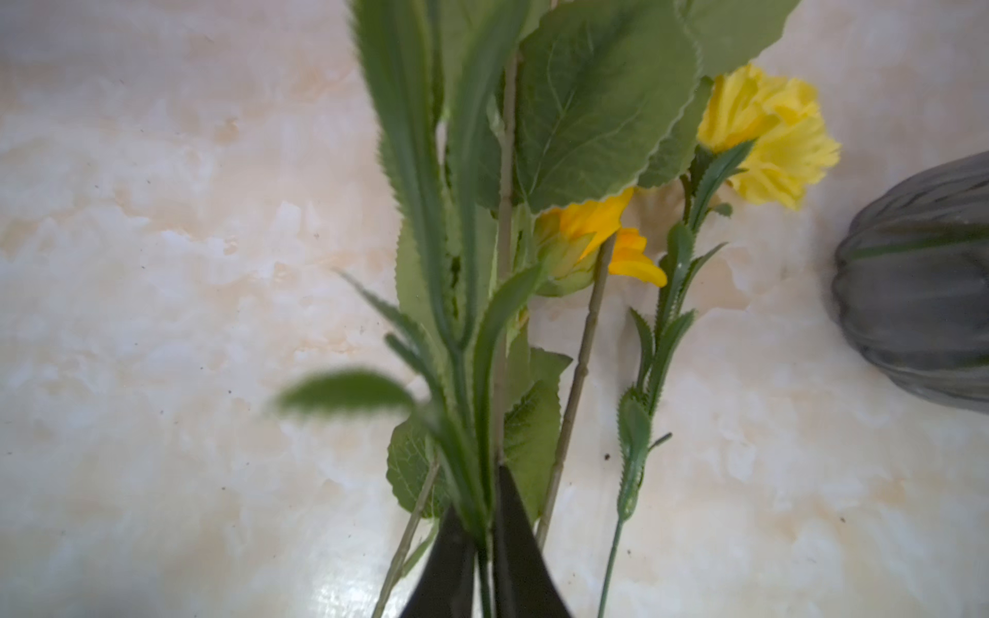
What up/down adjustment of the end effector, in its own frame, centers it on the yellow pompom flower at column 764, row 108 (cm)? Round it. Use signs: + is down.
-9
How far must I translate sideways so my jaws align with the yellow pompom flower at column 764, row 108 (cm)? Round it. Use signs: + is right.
+11
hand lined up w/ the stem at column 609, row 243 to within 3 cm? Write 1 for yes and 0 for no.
0
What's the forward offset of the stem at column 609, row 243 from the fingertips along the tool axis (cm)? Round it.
6
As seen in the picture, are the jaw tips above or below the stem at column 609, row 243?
below
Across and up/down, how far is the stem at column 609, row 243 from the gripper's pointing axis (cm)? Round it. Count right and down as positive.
(+5, -5)
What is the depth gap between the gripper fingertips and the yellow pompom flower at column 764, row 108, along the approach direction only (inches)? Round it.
3
